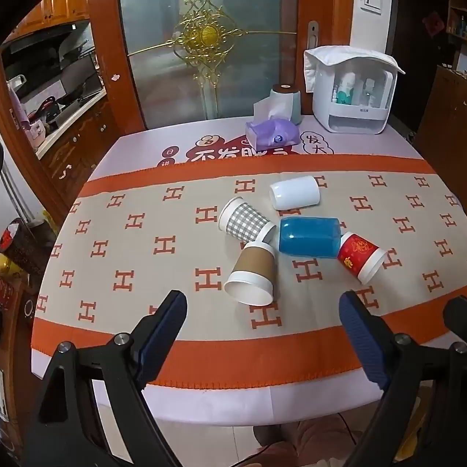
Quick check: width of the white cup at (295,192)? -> 6.2 centimeters
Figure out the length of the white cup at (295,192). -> 10.1 centimeters
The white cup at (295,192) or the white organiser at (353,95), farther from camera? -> the white organiser
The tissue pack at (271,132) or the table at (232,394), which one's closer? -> the table
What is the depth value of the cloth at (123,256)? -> 40.0 centimeters
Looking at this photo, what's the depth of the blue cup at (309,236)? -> 37.1 centimeters
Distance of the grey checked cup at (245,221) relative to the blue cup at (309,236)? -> 11.0 centimeters
